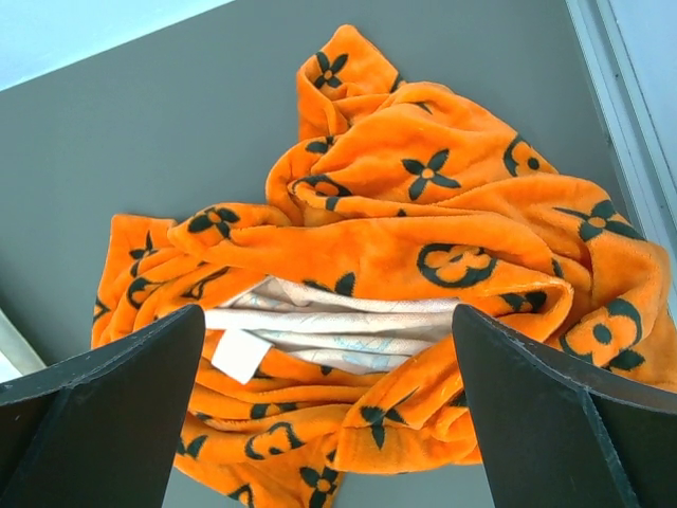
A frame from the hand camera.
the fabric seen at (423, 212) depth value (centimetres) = 32.6
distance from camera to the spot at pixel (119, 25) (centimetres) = 51.0
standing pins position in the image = Standing pins not found.
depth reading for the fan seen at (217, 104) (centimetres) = No fan in view.
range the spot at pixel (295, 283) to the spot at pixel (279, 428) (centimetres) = 12.0
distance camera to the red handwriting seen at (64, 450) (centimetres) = Red handwriting not found.
